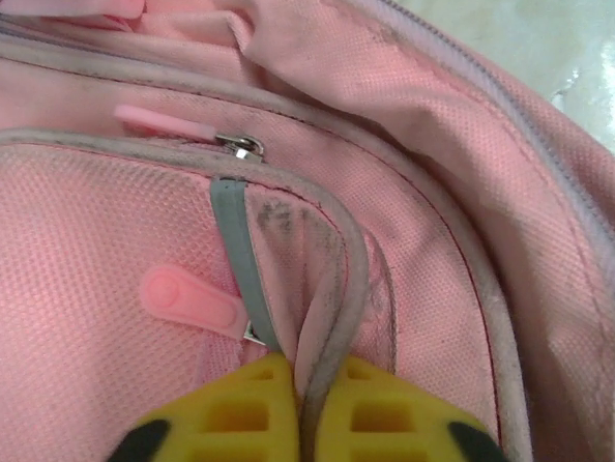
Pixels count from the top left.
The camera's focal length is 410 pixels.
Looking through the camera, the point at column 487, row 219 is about 8.2 cm away.
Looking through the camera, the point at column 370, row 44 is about 8.7 cm away.
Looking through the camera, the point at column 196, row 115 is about 10.8 cm away.
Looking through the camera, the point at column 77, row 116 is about 11.5 cm away.
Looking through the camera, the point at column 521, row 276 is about 7.8 cm away.
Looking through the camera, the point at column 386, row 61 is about 8.5 cm away.
